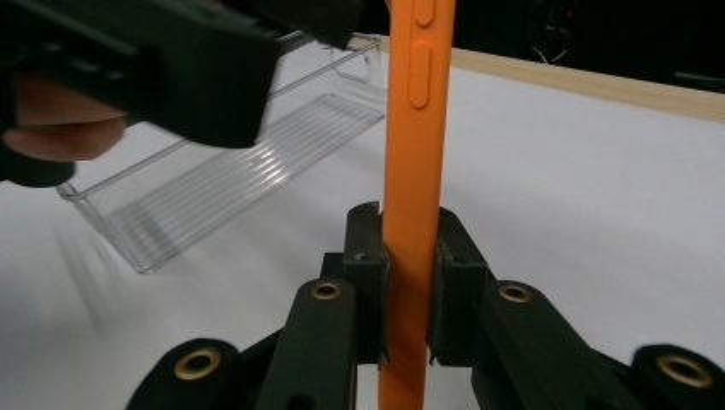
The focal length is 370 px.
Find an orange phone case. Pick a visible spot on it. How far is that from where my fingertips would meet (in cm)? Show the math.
Where the fingertips would meet: pixel (391, 226), depth ≈ 11.2 cm
Orange phone case: pixel (418, 161), depth ≈ 7.4 cm
Forward = object depth − fingertip depth = 7.4 − 11.2 = -3.8 cm
Right of the fingertips ≈ 0.2 cm
Down from the fingertips ≈ -1.5 cm
Distance = √(forward² + right² + down²) = √((-3.8)² + 0.2² + (-1.5)²) = 4.1 cm
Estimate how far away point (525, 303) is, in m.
0.065
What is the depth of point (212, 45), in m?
0.058
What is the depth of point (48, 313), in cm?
24.1
